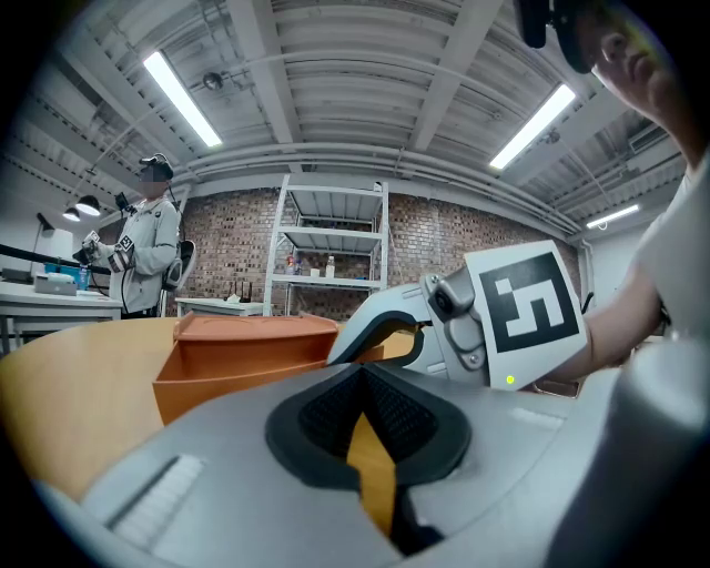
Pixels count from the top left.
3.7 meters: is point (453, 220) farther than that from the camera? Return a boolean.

false

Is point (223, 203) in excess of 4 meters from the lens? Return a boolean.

false

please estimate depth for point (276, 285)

1.95 meters

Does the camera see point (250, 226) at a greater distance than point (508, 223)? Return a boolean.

false

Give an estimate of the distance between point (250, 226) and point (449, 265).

2.75 meters

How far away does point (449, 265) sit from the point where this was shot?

2.11 meters

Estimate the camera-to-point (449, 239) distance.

2.16 meters

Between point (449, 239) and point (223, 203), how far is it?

3.36 meters

